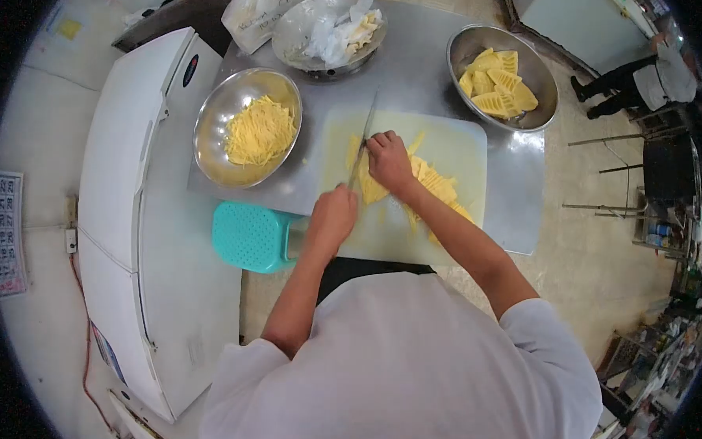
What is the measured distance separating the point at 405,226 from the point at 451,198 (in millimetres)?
121

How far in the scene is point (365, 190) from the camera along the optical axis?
20.59 inches

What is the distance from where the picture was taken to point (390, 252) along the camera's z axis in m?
0.48

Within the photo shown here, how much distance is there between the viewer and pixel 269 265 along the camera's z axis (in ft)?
2.90

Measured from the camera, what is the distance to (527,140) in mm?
511

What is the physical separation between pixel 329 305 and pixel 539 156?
0.67 m

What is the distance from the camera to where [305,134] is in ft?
1.89

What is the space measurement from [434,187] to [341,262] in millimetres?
255

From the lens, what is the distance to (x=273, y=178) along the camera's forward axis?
2.027ft

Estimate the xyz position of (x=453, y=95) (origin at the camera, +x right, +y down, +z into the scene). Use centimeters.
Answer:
(27.6, -33.9, 55.3)

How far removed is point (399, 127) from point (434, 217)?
8.99 inches

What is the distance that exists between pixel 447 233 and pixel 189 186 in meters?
0.74

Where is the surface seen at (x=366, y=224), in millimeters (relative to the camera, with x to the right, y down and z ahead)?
(33, 10, 510)

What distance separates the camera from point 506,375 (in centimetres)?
15.2

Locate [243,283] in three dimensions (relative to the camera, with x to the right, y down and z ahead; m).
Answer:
(-0.711, 0.424, 1.448)

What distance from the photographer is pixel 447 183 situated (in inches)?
19.49

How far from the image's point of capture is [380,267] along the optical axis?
1.565ft

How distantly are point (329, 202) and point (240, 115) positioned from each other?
0.39m
